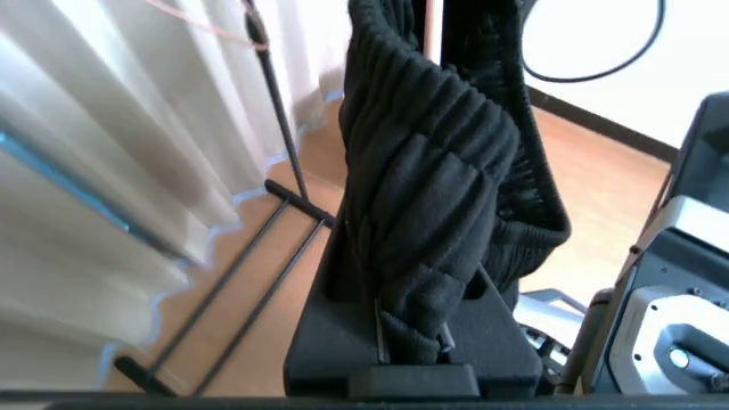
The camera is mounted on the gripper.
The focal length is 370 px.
Work out how far the point at (240,193) is from the camera's viewpoint. Use a full sentence.

The distance between the lens and the point at (240,193) is 1428mm.

From where this photo was taken, how far away is the point at (710,295)? Tell me briefly.

Measured from the camera, the point at (710,295) is 418mm away.

i need the depth for the point at (297,276)
Use a full sentence.

By my estimate, the point at (297,276) is 1306mm from the camera.

Tell me how far into the scene the point at (628,360) sits, measured from the camera. Tell me briefly.

The point at (628,360) is at a depth of 382mm.

The point at (178,383) vs the point at (661,277), which is nearer the lens? Use a full sentence.

Comparing the point at (178,383) with the point at (661,277), the nearer to the camera is the point at (661,277).

The point at (554,109) is how far from the camera? Use a full sentence.

By my estimate, the point at (554,109) is 1644mm from the camera.

